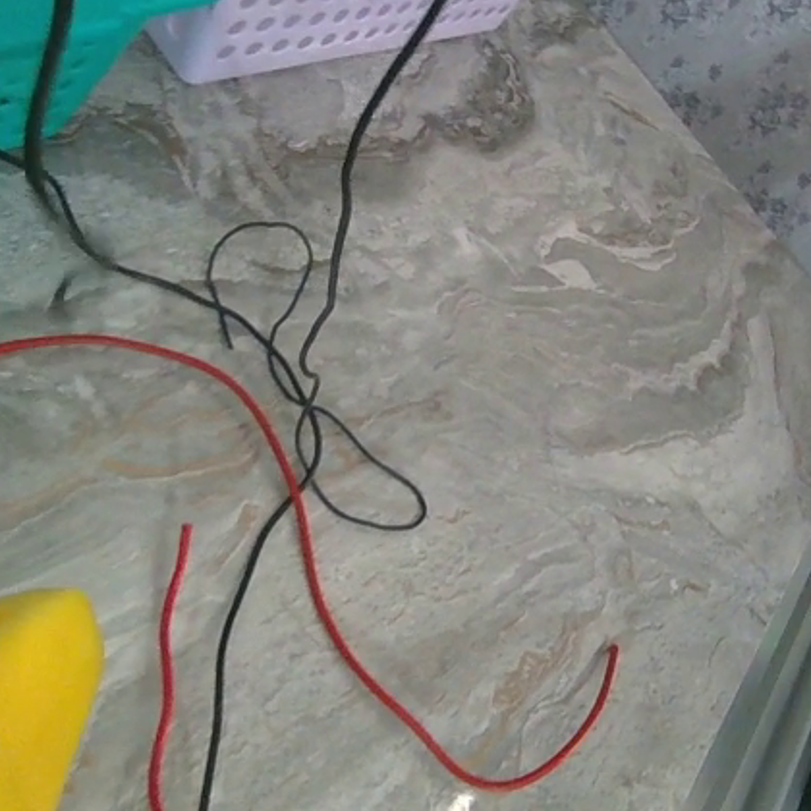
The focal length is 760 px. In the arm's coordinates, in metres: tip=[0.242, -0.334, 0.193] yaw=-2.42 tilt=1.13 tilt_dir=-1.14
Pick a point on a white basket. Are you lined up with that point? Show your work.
White basket: at (319, 0)
Going straight down, the gripper lands at: (160, 764)
Error right in the picture ≈ -0.009 m (as if seen from straight overhead; perspective puts the point's pixel right of the landing spot)
Error up in the picture ≈ 0.292 m
Picture right, in the arm's axes = (cos(yaw), sin(yaw)) = (cos(-2.42), sin(-2.42)) = (-0.751, -0.661)
Picture up, in the arm's axes = (-sin(yaw), cos(yaw)) = (0.661, -0.751)
Move = error right · picture right + error up · picture up = -0.009 · (-0.751, -0.661) + 0.292 · (0.661, -0.751) = (0.200, -0.213) m
Target = tip + move = (0.242, -0.334) + (0.200, -0.213) = (0.442, -0.547) m
Distance to move = √(0.200² + (-0.213)²) = 0.292 m
Lined up (within 0.02 m)? 0.292 ≥ 0.02, so no
